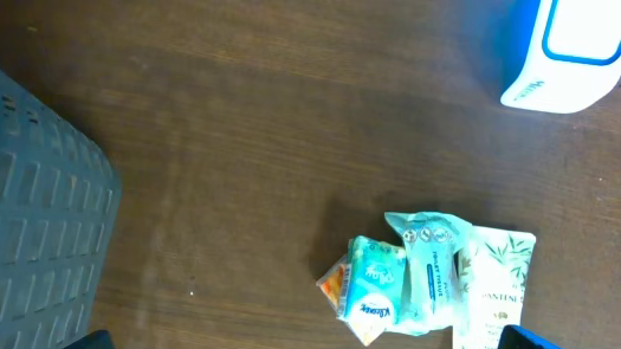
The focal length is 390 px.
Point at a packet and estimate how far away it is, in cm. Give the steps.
Position in the image: (433, 232)
Edges: (427, 212), (431, 329)
Size in the image = √((431 − 427)² + (329 − 212)²) = 117 px
Real size ≈ 10.8 cm
Depth = focal length × real size ÷ size in the image = 390 × 10.8 ÷ 117 = 36.0 cm
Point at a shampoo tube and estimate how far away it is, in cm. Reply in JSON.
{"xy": [496, 253], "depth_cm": 37.1}
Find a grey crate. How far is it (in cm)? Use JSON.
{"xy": [26, 187], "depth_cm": 22.9}
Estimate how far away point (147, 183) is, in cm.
39.1
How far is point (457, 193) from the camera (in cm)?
39.8
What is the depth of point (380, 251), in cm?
34.5
